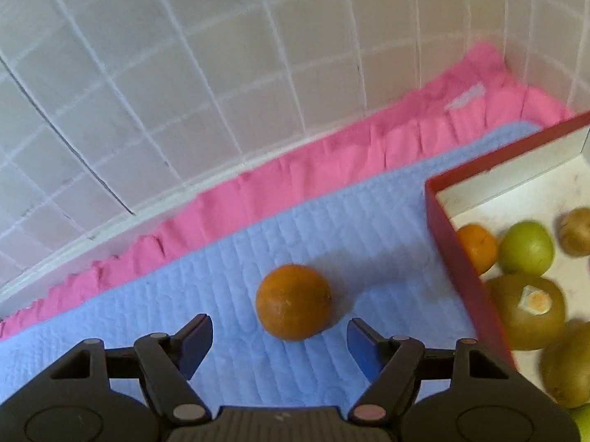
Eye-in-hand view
Set the gripper width for the larger orange: how wide is it?
5.6 cm
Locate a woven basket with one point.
woven basket not found
What's the distance from my viewpoint to the red box?
17.8 cm
Point to a pink ruffled cloth, then give the depth in cm.
column 280, row 179, 30.9 cm
